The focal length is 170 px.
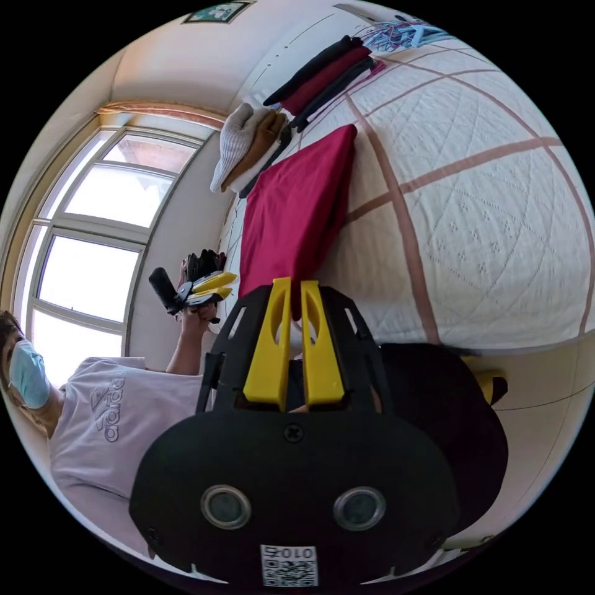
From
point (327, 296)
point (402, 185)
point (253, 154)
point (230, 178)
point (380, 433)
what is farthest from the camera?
point (230, 178)

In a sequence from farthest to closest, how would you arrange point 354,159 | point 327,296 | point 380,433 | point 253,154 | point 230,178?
point 230,178
point 253,154
point 354,159
point 327,296
point 380,433

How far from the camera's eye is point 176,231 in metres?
1.082

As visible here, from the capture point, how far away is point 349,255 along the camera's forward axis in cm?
18.0

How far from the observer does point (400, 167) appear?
0.130 m

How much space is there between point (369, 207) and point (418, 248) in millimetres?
70

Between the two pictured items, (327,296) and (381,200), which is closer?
(327,296)

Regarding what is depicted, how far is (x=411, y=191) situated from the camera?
0.123m

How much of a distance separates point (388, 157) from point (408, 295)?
162mm

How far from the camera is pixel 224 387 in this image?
0.200 feet

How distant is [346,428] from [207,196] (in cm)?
171.1

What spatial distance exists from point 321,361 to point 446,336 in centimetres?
14.3

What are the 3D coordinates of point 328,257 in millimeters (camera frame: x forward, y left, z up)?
(202, -37, 54)

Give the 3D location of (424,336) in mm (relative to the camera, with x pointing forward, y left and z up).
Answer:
(144, -125, -33)

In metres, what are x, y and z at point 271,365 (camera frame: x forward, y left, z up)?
(0.069, 0.011, -0.026)

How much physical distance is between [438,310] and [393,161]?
16.5 cm

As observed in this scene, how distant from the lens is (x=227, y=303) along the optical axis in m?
0.596

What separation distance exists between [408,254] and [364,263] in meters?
0.046

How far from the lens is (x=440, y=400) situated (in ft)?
0.390

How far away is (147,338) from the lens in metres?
0.915

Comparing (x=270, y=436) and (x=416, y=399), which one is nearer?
(x=270, y=436)

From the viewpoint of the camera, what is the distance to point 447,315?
117 mm

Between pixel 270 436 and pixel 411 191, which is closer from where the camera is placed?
pixel 270 436
